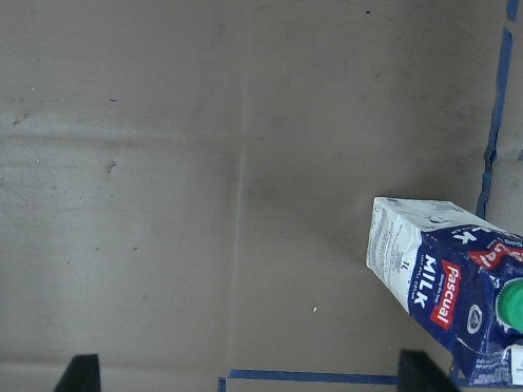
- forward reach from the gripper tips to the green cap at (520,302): 12.0cm
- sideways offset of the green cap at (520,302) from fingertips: right: 16.5cm
